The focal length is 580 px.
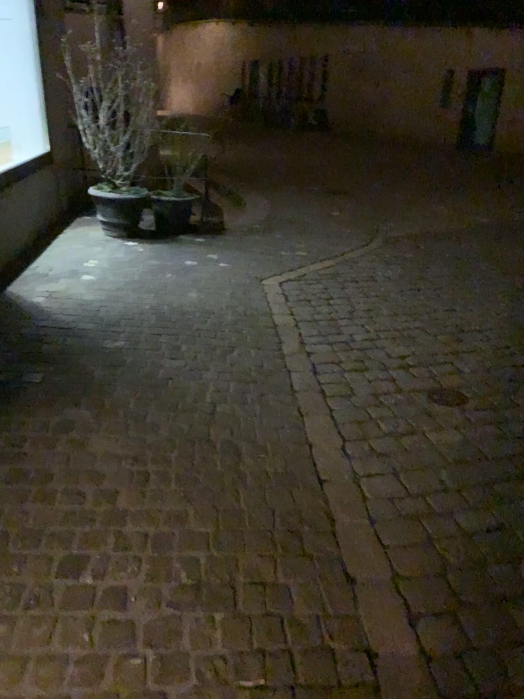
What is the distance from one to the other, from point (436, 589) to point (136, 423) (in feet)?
4.39

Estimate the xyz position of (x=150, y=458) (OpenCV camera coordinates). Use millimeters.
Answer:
(-427, 451, 2236)

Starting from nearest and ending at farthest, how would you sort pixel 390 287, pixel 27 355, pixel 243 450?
pixel 243 450 < pixel 27 355 < pixel 390 287

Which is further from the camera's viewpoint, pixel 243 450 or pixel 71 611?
pixel 243 450

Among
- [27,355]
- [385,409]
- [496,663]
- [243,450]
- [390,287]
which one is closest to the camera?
[496,663]

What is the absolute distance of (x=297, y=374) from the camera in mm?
3055

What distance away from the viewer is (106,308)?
3676 mm

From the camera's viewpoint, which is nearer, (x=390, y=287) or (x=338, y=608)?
(x=338, y=608)

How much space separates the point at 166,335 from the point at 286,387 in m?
0.86

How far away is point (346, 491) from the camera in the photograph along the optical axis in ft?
7.07

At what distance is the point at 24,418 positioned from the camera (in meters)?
2.41

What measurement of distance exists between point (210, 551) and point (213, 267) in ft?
10.7

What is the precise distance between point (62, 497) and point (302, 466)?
0.90 metres

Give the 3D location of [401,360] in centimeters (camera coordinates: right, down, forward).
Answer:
(79, 11, 328)

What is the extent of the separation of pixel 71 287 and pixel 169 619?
2896 mm

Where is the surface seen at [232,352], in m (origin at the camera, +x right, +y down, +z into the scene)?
(-0.16, 0.06, 3.23)

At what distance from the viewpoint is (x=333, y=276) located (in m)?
4.79

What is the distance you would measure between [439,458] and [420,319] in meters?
1.68

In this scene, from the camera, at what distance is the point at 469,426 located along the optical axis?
2631 millimetres

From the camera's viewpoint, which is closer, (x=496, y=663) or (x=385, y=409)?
(x=496, y=663)

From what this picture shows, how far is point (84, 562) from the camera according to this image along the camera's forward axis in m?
1.73

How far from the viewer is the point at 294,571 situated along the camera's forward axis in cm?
178

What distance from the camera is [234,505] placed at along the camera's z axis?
2037 millimetres
